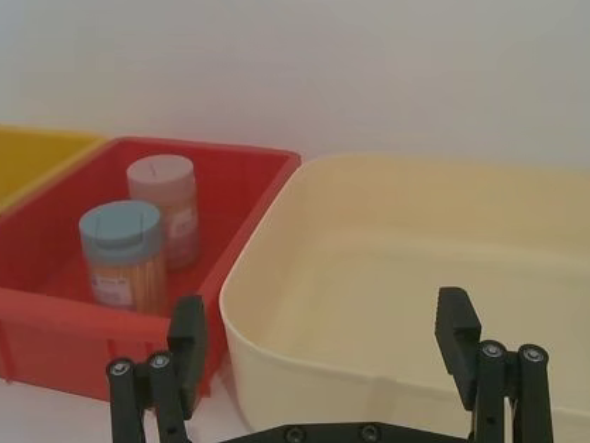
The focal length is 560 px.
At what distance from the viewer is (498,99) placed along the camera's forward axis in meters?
0.467

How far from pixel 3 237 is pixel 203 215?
0.566 ft

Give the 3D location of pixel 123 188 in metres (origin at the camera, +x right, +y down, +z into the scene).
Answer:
(-0.156, -0.031, 0.504)

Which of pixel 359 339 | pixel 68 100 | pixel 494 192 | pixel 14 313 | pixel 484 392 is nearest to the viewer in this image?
pixel 484 392

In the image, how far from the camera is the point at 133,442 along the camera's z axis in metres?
0.127

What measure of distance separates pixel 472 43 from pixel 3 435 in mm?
428

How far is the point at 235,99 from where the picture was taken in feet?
1.729

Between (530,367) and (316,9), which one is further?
(316,9)

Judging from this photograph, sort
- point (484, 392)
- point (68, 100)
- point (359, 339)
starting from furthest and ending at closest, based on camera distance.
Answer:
1. point (68, 100)
2. point (359, 339)
3. point (484, 392)

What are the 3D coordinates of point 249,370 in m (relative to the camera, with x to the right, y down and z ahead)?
(-0.020, 0.066, 0.252)

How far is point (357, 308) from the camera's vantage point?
40.2 cm

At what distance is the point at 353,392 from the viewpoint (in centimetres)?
22.8

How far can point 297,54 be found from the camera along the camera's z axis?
495 mm

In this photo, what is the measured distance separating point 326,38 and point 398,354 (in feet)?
0.907

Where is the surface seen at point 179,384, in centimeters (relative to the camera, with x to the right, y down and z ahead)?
(-3.0, 4.2, 14.5)

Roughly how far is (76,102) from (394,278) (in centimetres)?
37.1

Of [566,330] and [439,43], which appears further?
[439,43]

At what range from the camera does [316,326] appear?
1.270ft

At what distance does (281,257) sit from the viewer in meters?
0.396

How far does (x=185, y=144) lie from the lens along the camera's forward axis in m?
0.489

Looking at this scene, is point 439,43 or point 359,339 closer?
point 359,339

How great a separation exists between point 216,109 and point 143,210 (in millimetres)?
212

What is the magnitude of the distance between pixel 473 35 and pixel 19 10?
43.2 cm
